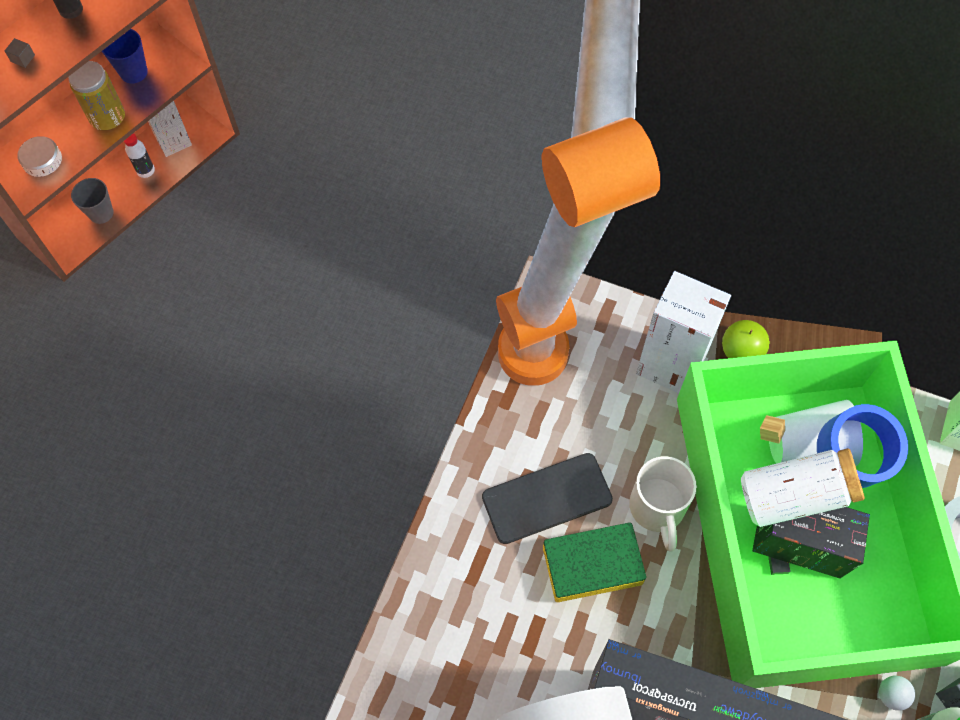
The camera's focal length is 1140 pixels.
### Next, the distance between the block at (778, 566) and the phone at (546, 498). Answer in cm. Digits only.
30

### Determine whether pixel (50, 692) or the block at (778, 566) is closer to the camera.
block at (778, 566)

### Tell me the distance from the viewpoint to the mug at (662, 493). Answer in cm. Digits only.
147

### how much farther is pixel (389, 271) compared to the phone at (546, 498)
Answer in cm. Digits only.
119

